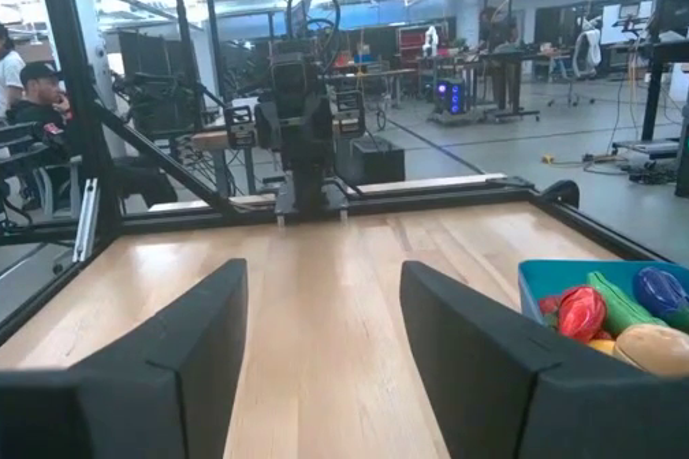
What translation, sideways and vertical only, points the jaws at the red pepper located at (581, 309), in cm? 20.4 cm right, 12.4 cm down
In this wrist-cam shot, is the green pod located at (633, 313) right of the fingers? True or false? True
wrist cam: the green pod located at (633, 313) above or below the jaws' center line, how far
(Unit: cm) 13.3 cm down
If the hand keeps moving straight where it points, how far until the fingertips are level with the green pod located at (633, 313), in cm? About 18.6 cm
